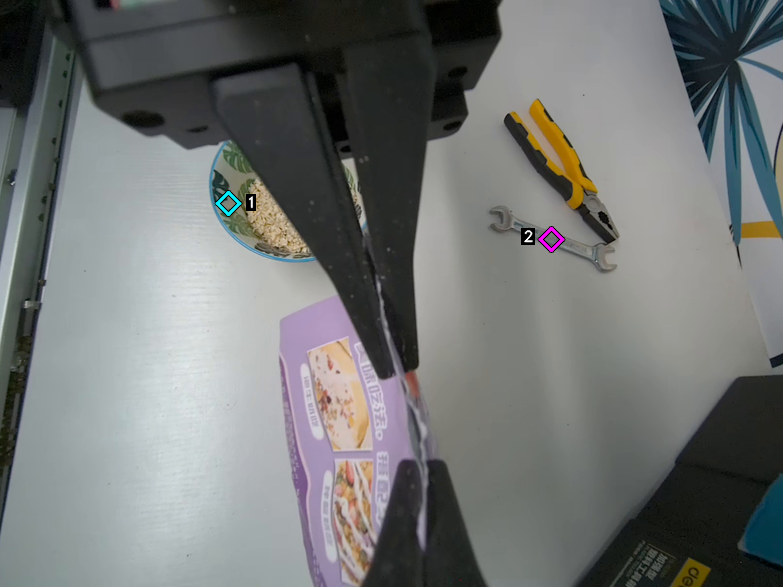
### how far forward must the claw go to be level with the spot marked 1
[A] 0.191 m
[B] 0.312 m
[A] 0.191 m

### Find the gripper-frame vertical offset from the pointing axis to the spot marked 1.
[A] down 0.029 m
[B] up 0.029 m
[B] up 0.029 m

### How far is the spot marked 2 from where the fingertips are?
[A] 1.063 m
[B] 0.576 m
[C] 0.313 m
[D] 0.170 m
[C] 0.313 m

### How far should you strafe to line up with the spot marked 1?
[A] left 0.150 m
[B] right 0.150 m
[A] left 0.150 m

